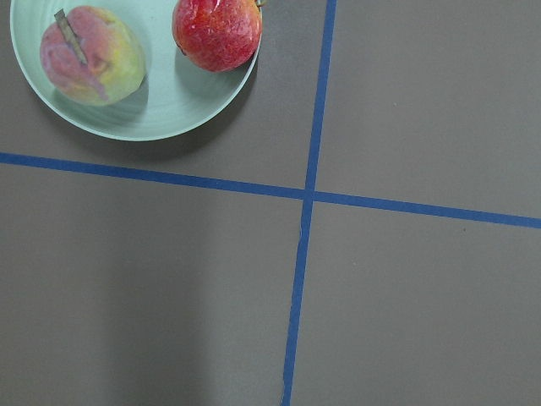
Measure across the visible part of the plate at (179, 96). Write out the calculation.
True span ≈ 20.4 cm
Edges: (22, 70), (251, 70)
Span in the image = 251 − 22 = 229 px
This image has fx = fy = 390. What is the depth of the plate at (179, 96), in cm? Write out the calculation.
Depth = focal length × true span ÷ span in the image = 390 × 20.4 ÷ 229 = 34.7 cm
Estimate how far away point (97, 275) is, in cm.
37.8
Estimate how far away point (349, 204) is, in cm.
40.2
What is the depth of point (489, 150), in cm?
41.7
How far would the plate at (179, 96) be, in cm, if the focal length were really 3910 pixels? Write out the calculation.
Depth = focal length × true span ÷ span in the image = 3910 × 20.4 ÷ 229 = 348.3 cm
